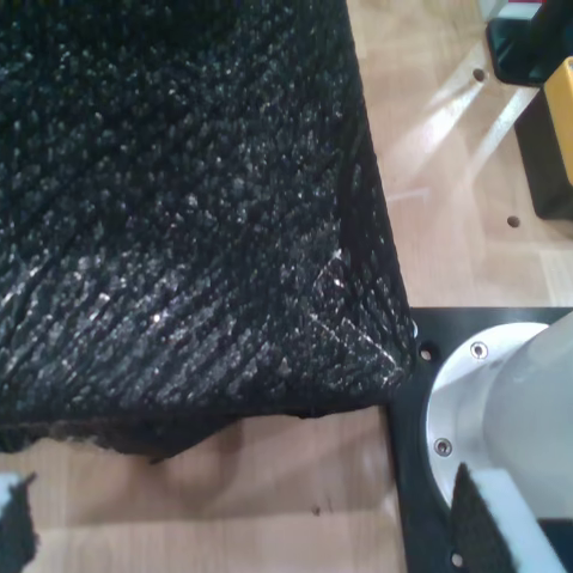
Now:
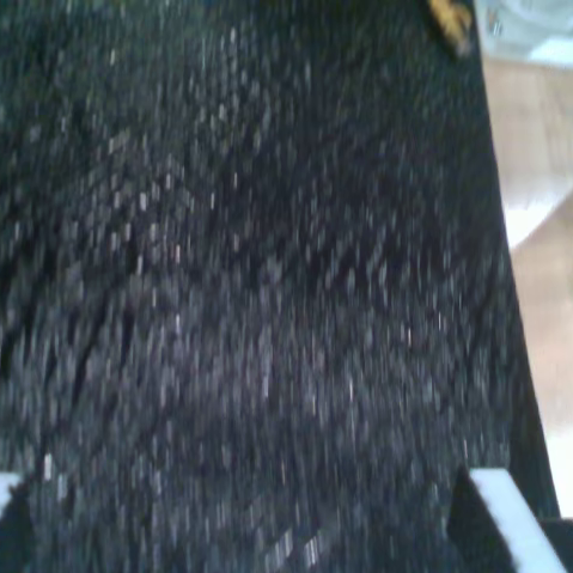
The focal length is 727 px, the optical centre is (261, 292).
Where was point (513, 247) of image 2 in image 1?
[376, 40]
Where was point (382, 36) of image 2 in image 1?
out of view
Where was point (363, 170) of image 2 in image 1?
out of view
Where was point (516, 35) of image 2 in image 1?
out of view
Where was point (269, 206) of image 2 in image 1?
out of view
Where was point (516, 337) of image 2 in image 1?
[350, 94]
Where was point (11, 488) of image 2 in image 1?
on the gripper
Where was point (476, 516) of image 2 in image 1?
on the gripper
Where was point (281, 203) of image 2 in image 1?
out of view
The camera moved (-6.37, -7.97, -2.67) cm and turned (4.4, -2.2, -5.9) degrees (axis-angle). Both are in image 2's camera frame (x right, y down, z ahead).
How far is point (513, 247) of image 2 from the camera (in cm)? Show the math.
Same point in image 1: (376, 40)
Lens distortion: small
Corrected for the turn = (376, 40) rotated by (-4.4, 2.2, 5.9) degrees = (424, 114)
Shift in y = 114 - 247 = -133 px
Pixels from centre = 114 - 292 = -178 px
Depth = (focal length * move down - pixels from centre * move ahead) / shift = (727 * (-7.97) - (-178) * (-2.67)) / (-133) = (-5794.19 - 475.26) / (-133) = -6269.45 / (-133) = 47.1 cm
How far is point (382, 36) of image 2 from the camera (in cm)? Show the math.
Same point in image 1: out of view, so can't triangulate
Depth: about 44.0 cm
